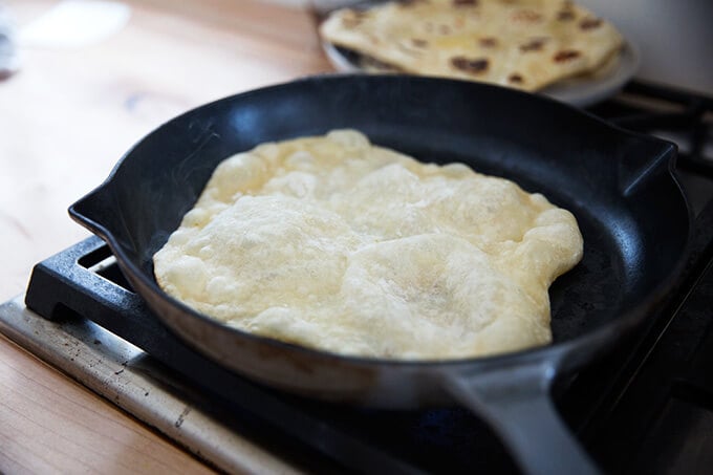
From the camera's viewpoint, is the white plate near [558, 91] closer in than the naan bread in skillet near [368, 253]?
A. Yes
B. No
B
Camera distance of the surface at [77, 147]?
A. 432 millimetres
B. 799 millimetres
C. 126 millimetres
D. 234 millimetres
B
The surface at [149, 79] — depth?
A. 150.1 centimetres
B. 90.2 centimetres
B
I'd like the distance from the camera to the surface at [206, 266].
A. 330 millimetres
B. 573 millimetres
B
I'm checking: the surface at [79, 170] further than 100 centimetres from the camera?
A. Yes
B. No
B
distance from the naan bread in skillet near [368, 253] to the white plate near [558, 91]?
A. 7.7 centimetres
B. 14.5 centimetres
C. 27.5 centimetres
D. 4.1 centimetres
C
